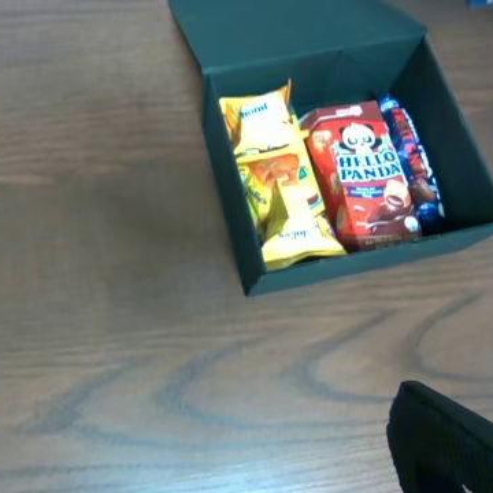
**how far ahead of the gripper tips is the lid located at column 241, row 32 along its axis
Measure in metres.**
0.384

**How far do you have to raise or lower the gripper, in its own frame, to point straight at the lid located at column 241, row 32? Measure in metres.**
up: 0.070

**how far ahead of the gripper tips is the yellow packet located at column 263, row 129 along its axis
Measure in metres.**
0.309

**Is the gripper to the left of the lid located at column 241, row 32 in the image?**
yes

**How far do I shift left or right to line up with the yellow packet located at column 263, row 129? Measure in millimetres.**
right: 68

